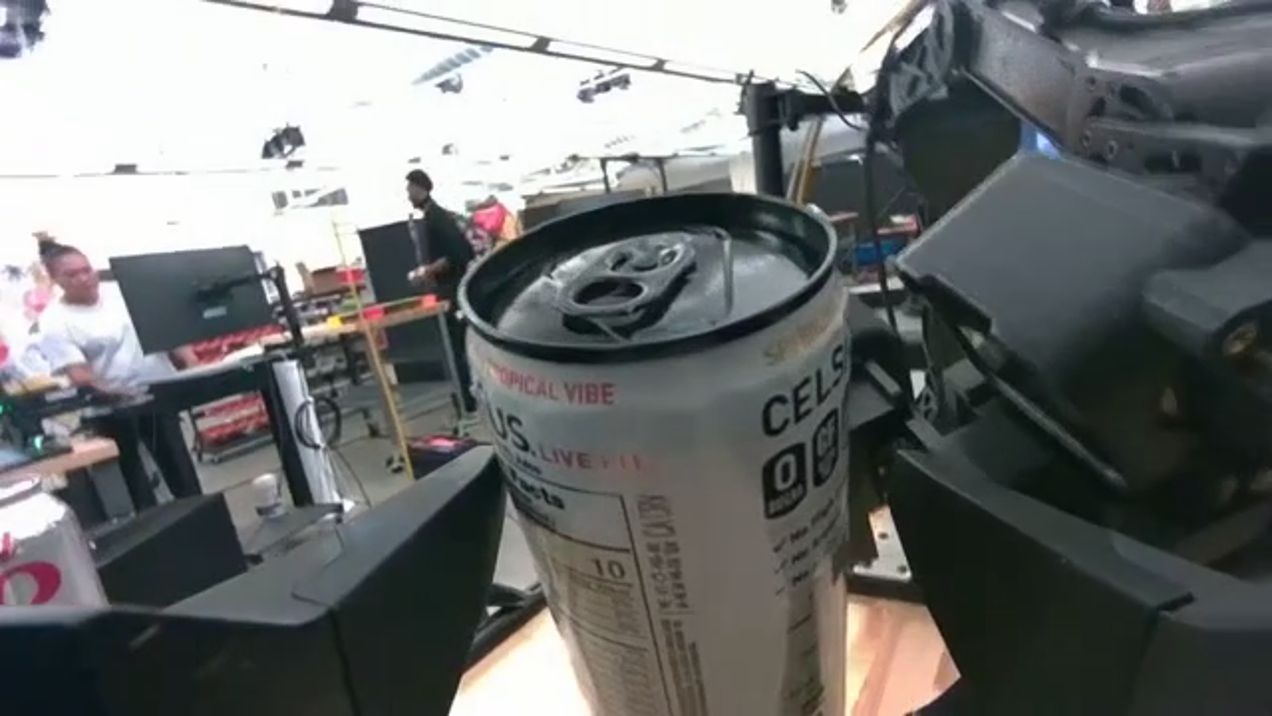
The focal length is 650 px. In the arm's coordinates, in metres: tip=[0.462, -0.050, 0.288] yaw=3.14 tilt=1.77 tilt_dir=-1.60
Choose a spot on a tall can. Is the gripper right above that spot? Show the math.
Tall can: at (656, 309)
Where the gripper would land: (701, 475)
Gap right in the picture ≈ -0.005 m
Gap up in the picture ≈ -0.012 m (measured parallel to the ground, though from here the point appears above the landing spot)
Picture right, in the arm's axes = (cos(yaw), sin(yaw)) = (cos(3.14), sin(3.14)) = (-1.000, 0.002)
Picture up, in the arm's axes = (-sin(yaw), cos(yaw)) = (-0.002, -1.000)
Move = gap right · picture right + gap up · picture up = -0.005 · (-1.000, 0.002) + (-0.012) · (-0.002, -1.000) = (0.005, 0.012) m
New position = tip + move = (0.462, -0.050) + (0.005, 0.012) = (0.467, -0.038) m
Distance to move = √(0.005² + 0.012²) = 0.013 m
Lined up (within 0.02 m)? 0.013 < 0.02, so yes
